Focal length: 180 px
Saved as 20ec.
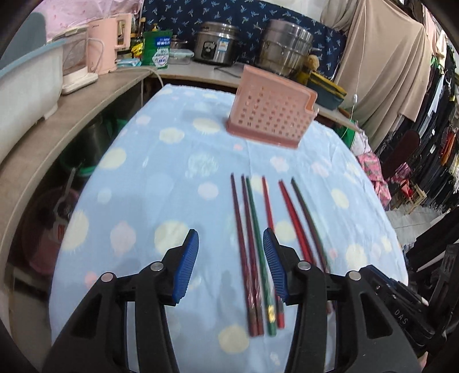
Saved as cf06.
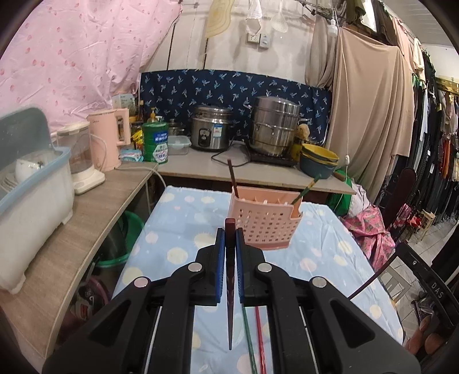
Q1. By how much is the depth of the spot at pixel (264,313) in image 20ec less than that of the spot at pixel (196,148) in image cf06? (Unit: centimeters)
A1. 88.1

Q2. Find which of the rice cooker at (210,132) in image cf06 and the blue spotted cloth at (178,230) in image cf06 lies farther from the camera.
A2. rice cooker

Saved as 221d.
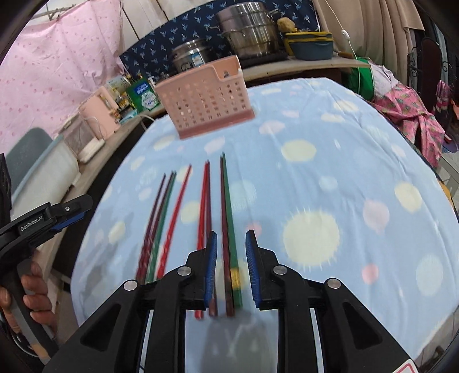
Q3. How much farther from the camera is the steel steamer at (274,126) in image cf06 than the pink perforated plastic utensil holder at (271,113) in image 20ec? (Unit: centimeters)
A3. 52.3

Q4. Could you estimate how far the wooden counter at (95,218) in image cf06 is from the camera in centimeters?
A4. 35.8

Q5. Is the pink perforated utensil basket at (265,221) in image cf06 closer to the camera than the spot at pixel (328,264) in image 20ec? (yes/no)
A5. no

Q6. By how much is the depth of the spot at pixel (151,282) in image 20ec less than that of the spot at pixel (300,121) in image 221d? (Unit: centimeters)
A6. 23.0

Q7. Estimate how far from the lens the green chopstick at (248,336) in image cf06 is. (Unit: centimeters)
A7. 22.9

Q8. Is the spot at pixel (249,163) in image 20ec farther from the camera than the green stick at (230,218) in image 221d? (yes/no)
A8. yes

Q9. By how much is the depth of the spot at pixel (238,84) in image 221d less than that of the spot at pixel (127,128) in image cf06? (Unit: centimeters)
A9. 28.0

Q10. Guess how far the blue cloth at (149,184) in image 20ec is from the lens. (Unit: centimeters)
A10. 23.3

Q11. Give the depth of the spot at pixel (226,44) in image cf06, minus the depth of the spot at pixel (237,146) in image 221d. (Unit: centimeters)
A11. 70.3

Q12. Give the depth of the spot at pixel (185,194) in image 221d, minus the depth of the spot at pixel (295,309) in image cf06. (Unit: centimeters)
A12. 22.1

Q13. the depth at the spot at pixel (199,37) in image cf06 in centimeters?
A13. 96.0

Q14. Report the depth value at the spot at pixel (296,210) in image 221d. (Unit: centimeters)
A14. 18.7

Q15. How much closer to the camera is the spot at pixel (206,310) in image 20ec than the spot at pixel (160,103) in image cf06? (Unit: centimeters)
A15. 97.0

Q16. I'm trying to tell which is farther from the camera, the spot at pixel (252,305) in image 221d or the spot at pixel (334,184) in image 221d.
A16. spot at pixel (334,184) in image 221d

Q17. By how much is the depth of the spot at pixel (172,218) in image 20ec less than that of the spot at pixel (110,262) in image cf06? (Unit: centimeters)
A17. 26.7

